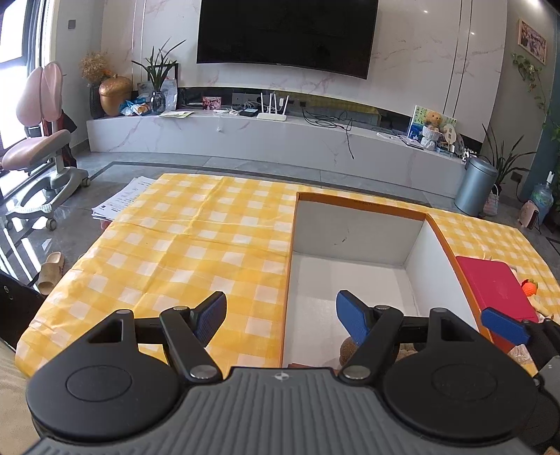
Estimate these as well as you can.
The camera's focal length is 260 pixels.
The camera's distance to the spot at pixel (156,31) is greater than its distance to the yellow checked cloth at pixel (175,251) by 1.0m.
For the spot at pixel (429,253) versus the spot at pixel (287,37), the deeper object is the spot at pixel (287,37).
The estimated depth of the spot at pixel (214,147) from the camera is 1.7m.
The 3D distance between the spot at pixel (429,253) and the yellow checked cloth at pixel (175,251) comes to 0.4m.
